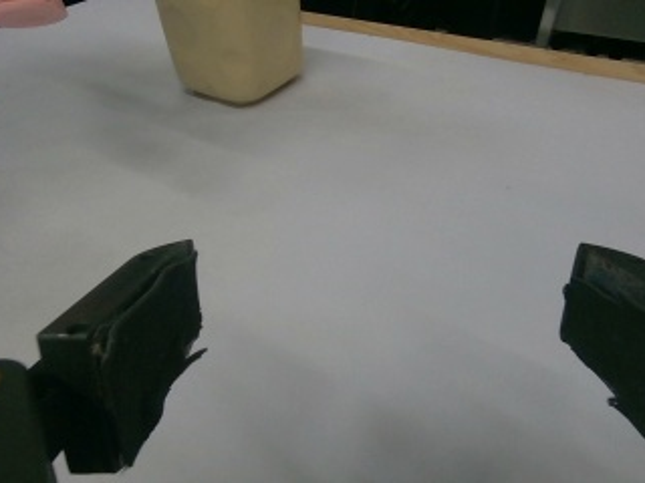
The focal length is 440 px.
Could you estimate how much farther the spot at pixel (627,31) is from the camera than the spot at pixel (325,341), in centimeters?
Close to 117.1 centimetres.
Could you estimate how much farther the spot at pixel (19,256) is from the camera than the spot at pixel (89,417), in centimeters?
Close to 16.5 centimetres.
Could you estimate how much farther the spot at pixel (517,57) is from the camera than the spot at pixel (192,25), in centimeters?
Close to 12.6 centimetres.
Could you estimate how much farther the cup located at (234,45) is from the camera than the spot at pixel (452,377), in centimeters?
Close to 13.1 centimetres.
